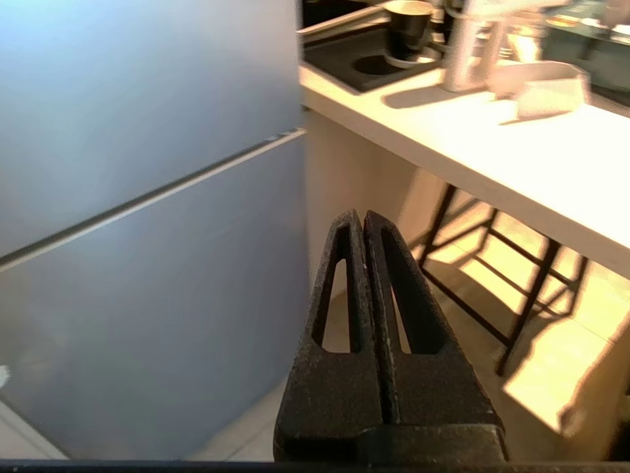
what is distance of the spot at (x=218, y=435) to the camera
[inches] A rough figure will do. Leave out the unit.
47
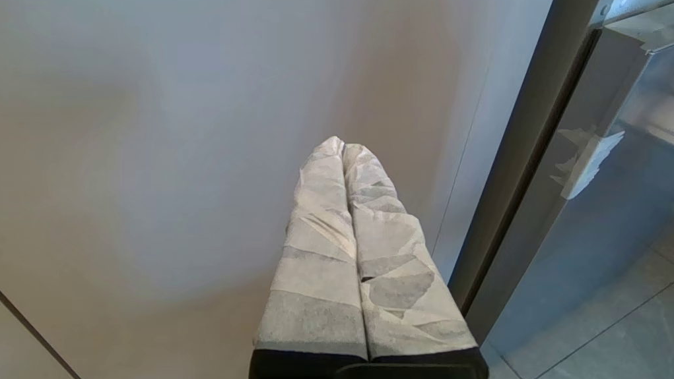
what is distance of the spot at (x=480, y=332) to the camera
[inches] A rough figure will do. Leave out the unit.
32
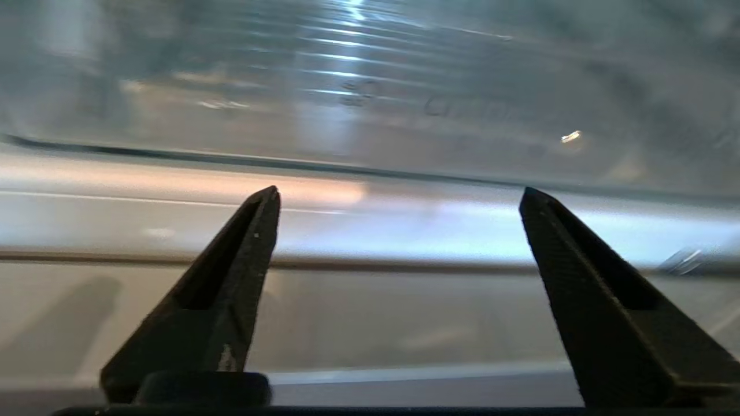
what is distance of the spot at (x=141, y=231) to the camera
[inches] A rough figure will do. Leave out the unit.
7
